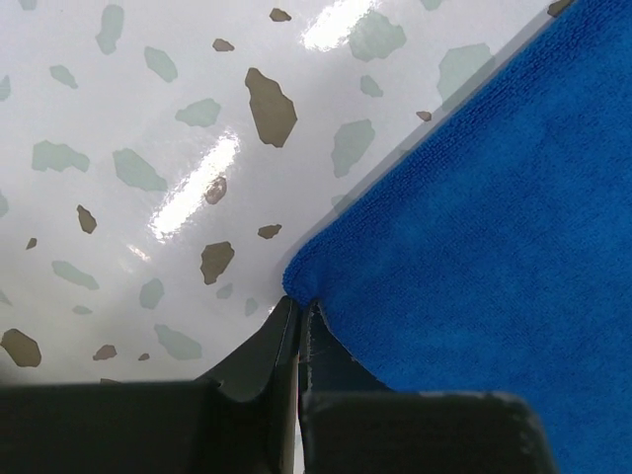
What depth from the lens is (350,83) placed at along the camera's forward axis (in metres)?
0.12

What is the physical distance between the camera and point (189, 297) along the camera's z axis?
0.15m

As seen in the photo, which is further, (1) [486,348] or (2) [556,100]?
(1) [486,348]

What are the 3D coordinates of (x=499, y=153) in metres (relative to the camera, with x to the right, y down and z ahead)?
(0.060, -0.029, 0.129)

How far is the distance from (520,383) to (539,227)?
7.1cm

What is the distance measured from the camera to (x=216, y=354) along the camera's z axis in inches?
6.28

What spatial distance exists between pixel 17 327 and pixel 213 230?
0.09m

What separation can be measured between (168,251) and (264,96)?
0.216 feet

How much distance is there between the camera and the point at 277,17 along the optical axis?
4.54 inches

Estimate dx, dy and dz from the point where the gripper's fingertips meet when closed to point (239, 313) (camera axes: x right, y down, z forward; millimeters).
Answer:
(-25, 5, 4)

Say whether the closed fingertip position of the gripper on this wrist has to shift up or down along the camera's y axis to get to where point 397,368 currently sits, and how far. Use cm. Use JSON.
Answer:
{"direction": "down", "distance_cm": 2.9}

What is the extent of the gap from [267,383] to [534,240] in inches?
4.55

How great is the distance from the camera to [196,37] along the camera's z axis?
0.12 metres

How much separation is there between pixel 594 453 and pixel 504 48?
0.18 metres

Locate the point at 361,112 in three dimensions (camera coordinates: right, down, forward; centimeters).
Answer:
(1.3, -4.2, 12.6)

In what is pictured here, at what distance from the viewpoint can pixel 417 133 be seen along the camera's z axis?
0.13m

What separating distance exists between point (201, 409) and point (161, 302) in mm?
126

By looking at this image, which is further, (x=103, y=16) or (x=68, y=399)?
(x=103, y=16)

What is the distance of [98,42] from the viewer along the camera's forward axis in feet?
0.38

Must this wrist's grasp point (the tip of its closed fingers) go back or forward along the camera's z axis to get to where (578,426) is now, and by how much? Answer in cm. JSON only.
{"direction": "forward", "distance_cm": 2.4}

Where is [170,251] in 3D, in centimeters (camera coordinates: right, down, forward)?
(-5.6, 0.4, 14.2)

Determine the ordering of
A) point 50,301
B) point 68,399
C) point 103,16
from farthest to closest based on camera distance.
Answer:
point 50,301, point 103,16, point 68,399

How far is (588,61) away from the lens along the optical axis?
0.12 metres

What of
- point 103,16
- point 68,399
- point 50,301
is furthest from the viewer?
point 50,301

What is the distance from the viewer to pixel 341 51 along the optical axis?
119 mm

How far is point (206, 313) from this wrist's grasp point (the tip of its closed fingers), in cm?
3.8

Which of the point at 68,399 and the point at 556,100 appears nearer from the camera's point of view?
the point at 68,399
